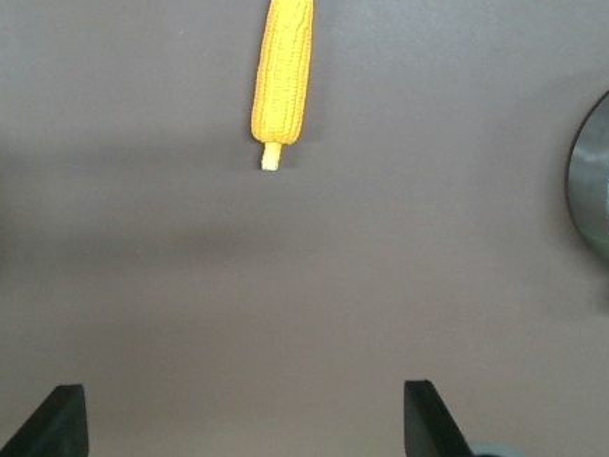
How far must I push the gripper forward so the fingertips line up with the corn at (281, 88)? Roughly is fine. 0.37 meters
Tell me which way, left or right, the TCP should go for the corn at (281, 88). right
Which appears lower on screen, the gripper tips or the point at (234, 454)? the point at (234, 454)
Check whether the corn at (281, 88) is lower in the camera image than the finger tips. no
